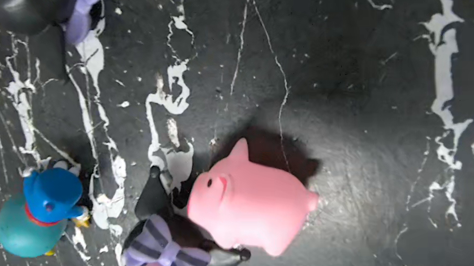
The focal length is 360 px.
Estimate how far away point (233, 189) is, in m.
0.13
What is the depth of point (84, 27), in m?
0.15
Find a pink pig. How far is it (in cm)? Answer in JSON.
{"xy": [251, 204], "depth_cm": 12.6}
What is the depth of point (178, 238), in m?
0.14
